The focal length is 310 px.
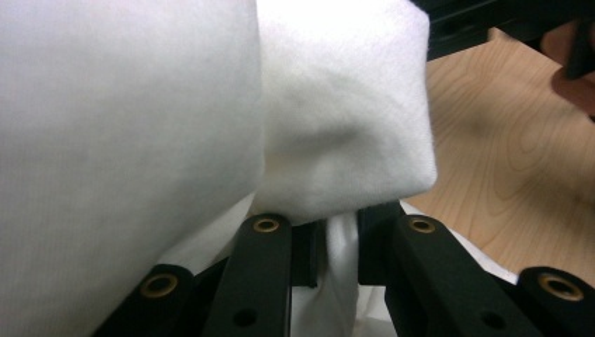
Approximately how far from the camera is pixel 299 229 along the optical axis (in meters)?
0.083

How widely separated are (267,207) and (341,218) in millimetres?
21

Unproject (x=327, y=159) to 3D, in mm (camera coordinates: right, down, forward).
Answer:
(8, -2, 77)

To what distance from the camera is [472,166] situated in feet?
0.596

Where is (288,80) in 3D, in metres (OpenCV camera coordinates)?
(-0.002, -0.020, 0.069)

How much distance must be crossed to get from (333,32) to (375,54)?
11mm

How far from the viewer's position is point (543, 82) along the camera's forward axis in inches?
9.22

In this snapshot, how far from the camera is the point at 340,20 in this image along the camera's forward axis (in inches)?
2.68

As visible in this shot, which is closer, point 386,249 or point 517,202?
point 386,249

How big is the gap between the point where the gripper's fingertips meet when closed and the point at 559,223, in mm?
147

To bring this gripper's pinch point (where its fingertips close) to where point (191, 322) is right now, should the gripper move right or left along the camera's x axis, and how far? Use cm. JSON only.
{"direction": "left", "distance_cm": 2.9}

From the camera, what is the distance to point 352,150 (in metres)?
0.075

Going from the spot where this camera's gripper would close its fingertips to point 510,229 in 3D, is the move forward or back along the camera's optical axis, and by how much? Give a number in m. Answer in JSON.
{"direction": "forward", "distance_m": 0.048}

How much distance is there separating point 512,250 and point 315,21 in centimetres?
15.6

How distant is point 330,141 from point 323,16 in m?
0.028

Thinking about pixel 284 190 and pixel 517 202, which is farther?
pixel 517 202

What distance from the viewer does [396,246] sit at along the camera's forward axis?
2.81 inches

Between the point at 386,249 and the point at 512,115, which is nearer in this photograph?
the point at 386,249

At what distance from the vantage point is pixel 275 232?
71 millimetres

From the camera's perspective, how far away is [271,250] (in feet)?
0.212

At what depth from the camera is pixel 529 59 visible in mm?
248

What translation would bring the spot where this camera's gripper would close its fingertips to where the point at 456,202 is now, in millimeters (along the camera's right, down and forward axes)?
(77, 11, 52)

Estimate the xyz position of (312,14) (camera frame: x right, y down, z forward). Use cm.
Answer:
(0.3, -3.5, 6.8)

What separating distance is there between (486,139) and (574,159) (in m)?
0.058
